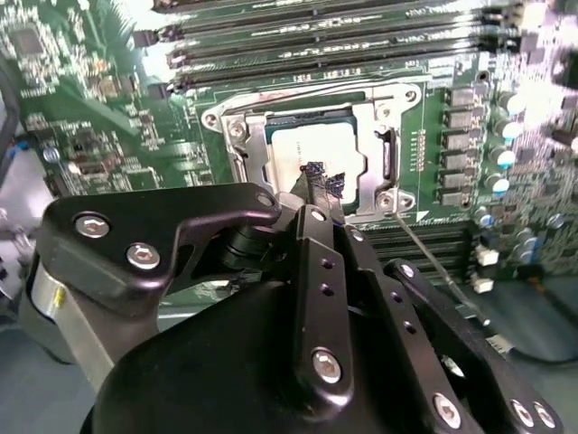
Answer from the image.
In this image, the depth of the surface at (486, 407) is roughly 8.1 cm.
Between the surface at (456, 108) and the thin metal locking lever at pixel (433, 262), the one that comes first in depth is the surface at (456, 108).
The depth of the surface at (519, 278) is 21.7 cm.
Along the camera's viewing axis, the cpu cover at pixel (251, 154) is 17.4 cm out.
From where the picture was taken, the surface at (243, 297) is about 7.9 cm away.
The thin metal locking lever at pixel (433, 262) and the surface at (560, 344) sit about 7.0 cm from each other.
